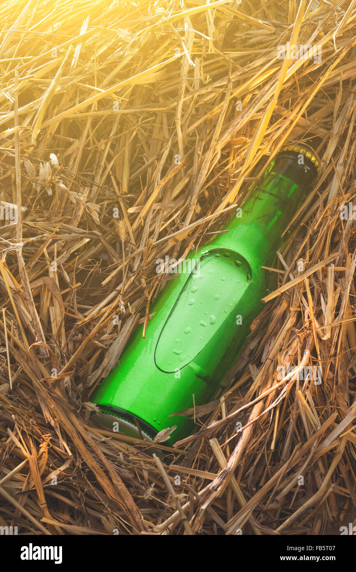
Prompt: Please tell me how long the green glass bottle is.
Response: 0.241 metres

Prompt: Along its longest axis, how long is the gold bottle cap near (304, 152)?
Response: 0.026 metres

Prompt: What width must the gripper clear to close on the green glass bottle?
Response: 0.067 metres

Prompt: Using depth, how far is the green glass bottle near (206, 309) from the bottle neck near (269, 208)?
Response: 0.095 metres

